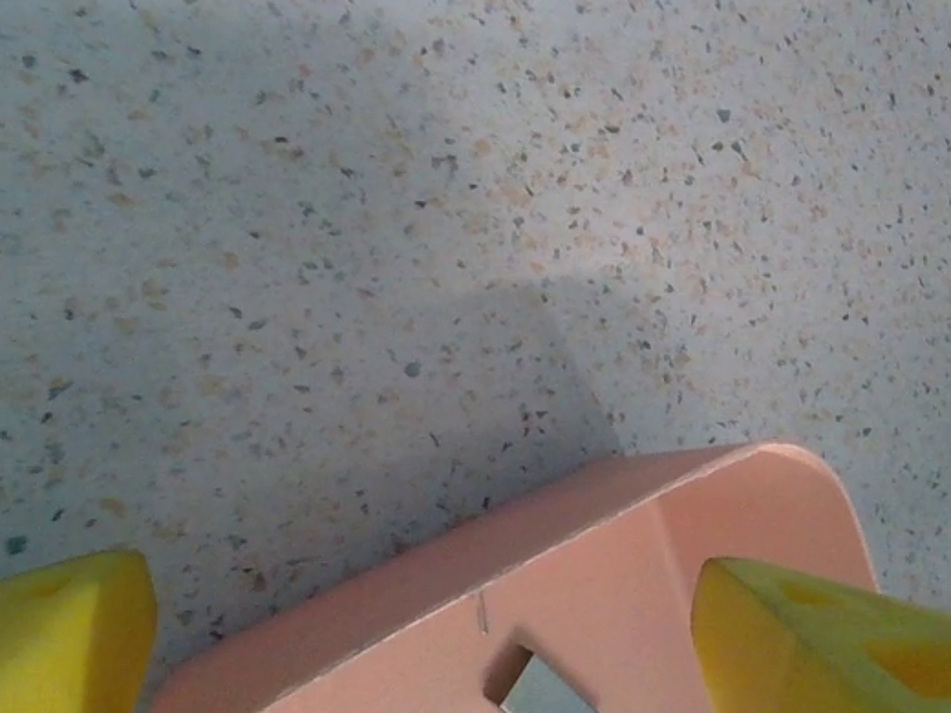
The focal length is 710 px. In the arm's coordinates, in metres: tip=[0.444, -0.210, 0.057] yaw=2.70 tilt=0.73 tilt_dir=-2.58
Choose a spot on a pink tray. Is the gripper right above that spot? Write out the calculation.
Pink tray: pixel (368, 681)
Spot straight below the gripper: (322, 544)
Error right in the image ≈ 0.008 m
Error up in the image ≈ -0.025 m
Image right, in the arm's axes = (cos(yaw), sin(yaw)) = (cos(2.70), sin(2.70)) = (-0.904, 0.427)
Image up, in the arm's axes = (-sin(yaw), cos(yaw)) = (-0.427, -0.904)
Move = error right * image right + error up * image up = 0.008 * (-0.904, 0.427) + (-0.025) * (-0.427, -0.904) = (0.003, 0.026) m
New position = tip + move = (0.444, -0.210) + (0.003, 0.026) = (0.447, -0.184) m
Distance to move = sqrt(0.003^2 + 0.026^2) = 0.026 m
Lined up (within 0.02 m)? 0.026 >= 0.02, so no
